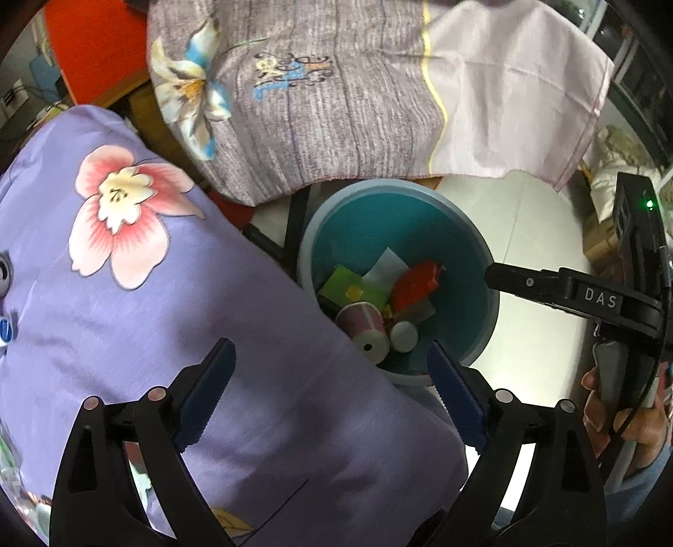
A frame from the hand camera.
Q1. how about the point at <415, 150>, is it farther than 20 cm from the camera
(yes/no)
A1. Yes.

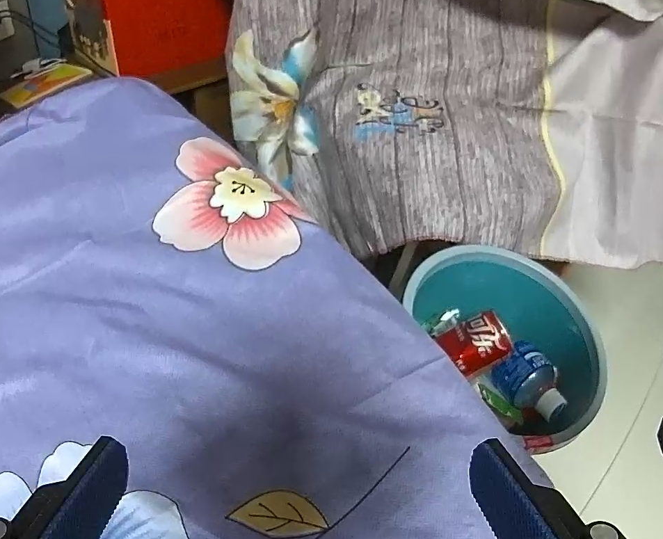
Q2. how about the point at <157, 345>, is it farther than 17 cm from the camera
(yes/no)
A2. Yes.

